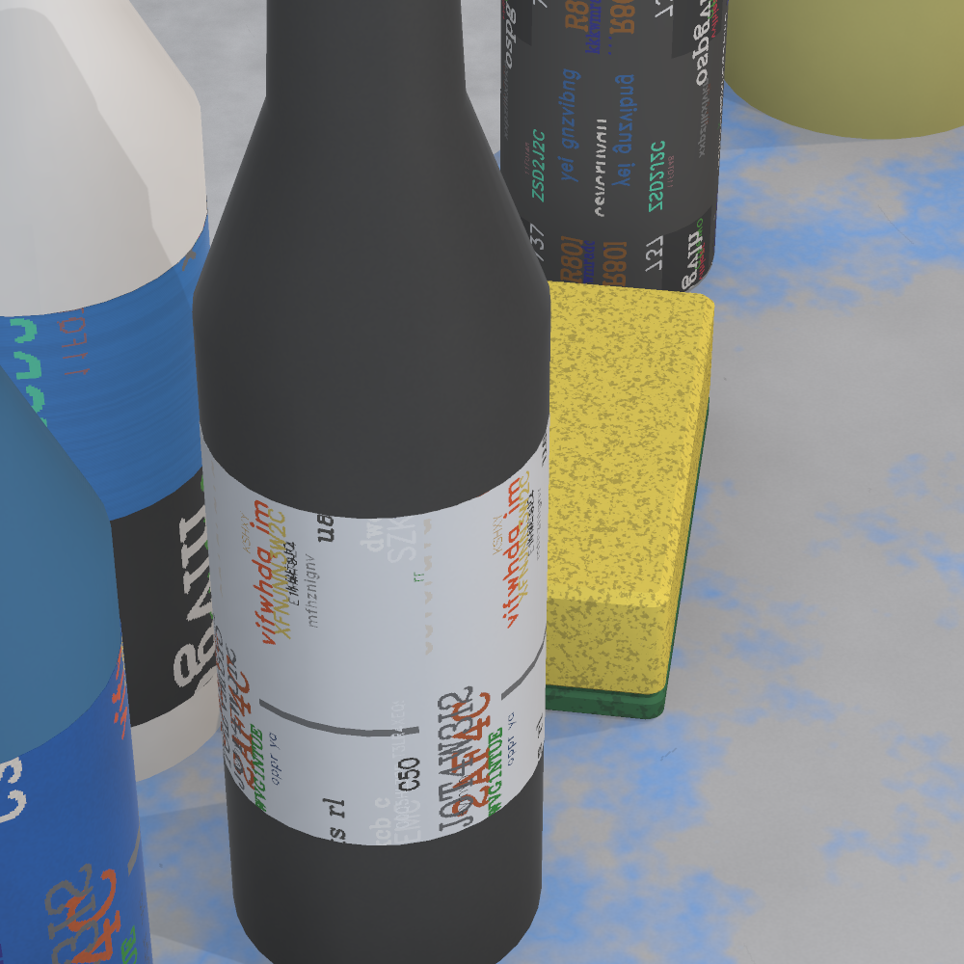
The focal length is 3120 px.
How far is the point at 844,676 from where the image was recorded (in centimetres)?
65.4

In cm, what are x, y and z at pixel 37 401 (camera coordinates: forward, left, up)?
(56.5, 8.1, 1.5)

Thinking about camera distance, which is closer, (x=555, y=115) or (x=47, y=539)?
(x=47, y=539)

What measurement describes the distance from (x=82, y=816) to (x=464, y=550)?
81 millimetres

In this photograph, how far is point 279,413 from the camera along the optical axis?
0.50 metres

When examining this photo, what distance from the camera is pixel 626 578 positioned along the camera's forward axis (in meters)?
0.63

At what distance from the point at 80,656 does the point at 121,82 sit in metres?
0.12

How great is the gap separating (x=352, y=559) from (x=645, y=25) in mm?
227

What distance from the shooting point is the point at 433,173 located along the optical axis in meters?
0.49

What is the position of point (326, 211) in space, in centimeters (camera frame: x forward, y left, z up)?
(48.8, 2.4, 4.2)

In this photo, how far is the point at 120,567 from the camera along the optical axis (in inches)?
23.39

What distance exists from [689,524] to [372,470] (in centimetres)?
19.1

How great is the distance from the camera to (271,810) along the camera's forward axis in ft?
1.85

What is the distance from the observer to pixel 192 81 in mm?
2272

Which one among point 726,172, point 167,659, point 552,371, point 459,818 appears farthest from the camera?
point 726,172

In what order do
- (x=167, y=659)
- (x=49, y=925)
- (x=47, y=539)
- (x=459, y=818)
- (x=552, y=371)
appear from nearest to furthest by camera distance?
1. (x=47, y=539)
2. (x=49, y=925)
3. (x=459, y=818)
4. (x=167, y=659)
5. (x=552, y=371)

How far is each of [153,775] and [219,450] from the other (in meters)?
0.13

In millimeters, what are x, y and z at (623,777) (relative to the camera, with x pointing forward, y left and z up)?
(630, -29, -60)

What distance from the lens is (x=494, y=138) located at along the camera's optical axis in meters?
2.21

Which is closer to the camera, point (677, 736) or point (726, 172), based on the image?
point (677, 736)

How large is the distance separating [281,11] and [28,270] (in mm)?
93

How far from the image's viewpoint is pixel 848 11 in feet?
2.62
